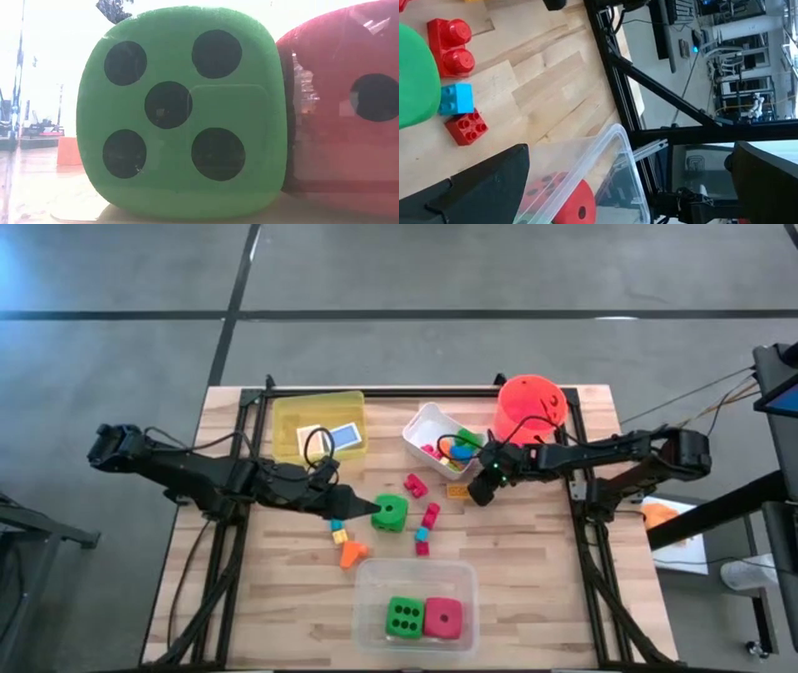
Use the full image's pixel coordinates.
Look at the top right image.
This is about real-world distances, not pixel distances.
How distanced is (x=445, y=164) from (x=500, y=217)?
26.0 cm

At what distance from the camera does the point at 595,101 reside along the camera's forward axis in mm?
605

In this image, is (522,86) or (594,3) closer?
(522,86)

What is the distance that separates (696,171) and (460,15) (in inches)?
89.84

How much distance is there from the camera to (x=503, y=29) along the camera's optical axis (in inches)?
15.48

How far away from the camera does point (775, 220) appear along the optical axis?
0.263 feet

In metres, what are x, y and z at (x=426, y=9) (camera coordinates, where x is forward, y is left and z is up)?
(0.299, 0.188, 0.112)

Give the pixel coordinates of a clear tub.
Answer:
(601,163)

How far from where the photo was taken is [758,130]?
1.905 feet

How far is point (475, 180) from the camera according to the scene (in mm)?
74

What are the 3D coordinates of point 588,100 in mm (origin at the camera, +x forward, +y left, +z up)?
(584, 20, 25)

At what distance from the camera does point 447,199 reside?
0.212ft

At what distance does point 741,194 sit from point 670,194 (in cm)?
76.4

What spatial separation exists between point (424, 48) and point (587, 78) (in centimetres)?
38.9

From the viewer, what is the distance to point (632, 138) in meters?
0.723

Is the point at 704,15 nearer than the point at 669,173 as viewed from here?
No

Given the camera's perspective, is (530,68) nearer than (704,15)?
Yes

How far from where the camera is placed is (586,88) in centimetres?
57.8
